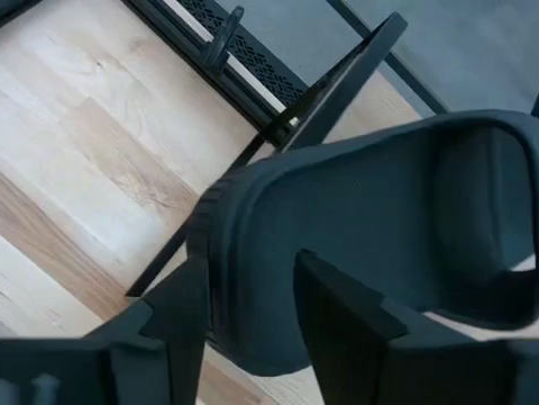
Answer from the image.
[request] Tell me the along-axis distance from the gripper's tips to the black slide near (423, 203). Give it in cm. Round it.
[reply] 6 centimeters
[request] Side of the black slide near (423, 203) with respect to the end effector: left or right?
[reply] right
